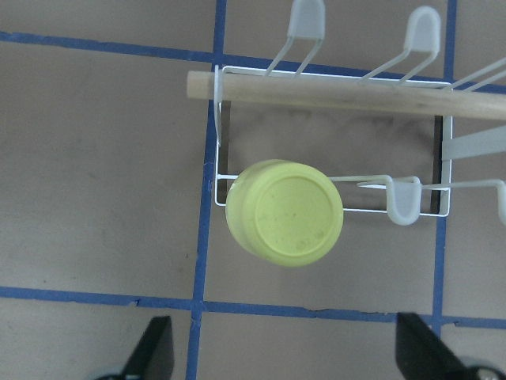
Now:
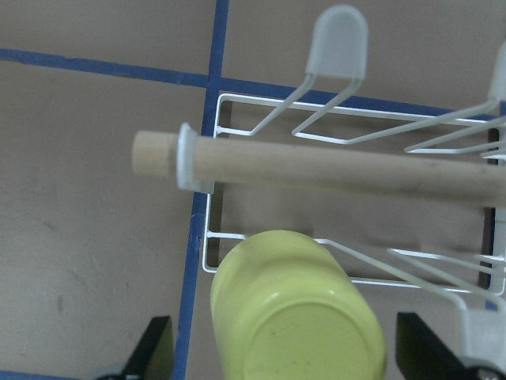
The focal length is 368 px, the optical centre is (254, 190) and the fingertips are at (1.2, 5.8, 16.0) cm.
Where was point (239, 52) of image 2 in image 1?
[236, 34]
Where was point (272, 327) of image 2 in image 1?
[272, 192]
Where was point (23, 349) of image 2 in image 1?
[75, 273]
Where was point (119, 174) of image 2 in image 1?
[146, 130]
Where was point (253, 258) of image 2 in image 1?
[257, 167]
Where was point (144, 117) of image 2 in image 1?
[164, 87]
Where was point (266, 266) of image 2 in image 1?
[266, 166]
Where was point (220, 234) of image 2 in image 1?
[227, 176]
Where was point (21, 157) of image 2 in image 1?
[67, 122]
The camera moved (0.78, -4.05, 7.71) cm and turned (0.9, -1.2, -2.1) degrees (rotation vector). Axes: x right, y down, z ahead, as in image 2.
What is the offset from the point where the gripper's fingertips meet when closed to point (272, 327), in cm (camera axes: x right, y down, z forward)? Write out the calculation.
In image 1: (272, 192)
Lens distortion: small
With the camera's turn undone = (272, 192) rotated by (-0.9, 1.2, 2.1) degrees = (280, 199)
Disparity in y = 199 - 327 = -128 px
Pixels from centre = 199 - 190 = 9 px
Depth = (focal length * move down - pixels from centre * move ahead) / disparity = (368 * (-4.05) - 9 * 7.71) / (-128) = (-1490.4 - 69.39) / (-128) = -1559.79 / (-128) = 12.2 cm
Right of the camera = (x - centre x) * depth / focal length = (272 - 254) * 12.2 / 368 = 0.6 cm
Down from the camera = (y - centre y) * depth / focal length = (327 - 190) * 12.2 / 368 = 4.5 cm
From the fingertips = (right, down, depth) - fingertips = (0.6, 4.5, 12.2) - (1.2, 5.8, 16.0) = (-0.6, -1.3, -3.8) cm
If I closed now, would that point be between the fingertips? maybe
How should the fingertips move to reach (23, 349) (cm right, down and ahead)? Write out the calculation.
In image 1: (75, 273)
Lens distortion: small
With the camera's turn undone = (75, 273) rotated by (-0.9, 1.2, 2.1) degrees = (81, 272)
Disparity in y = 272 - 349 = -77 px
Pixels from centre = 272 - 190 = 82 px
Depth = (focal length * move down - pixels from centre * move ahead) / disparity = (368 * (-4.05) - 82 * 7.71) / (-77) = (-1490.4 - 632.22) / (-77) = -2122.62 / (-77) = 27.6 cm
Right of the camera ≈ -17.5 cm
Down from the camera ≈ 12.0 cm
From the fingertips = (right, down, depth) - fingertips = (-17.5, 12.0, 27.6) - (1.2, 5.8, 16.0) = (-18.7, 6.2, 11.6) cm
If I closed now, would that point be between the fingertips? no
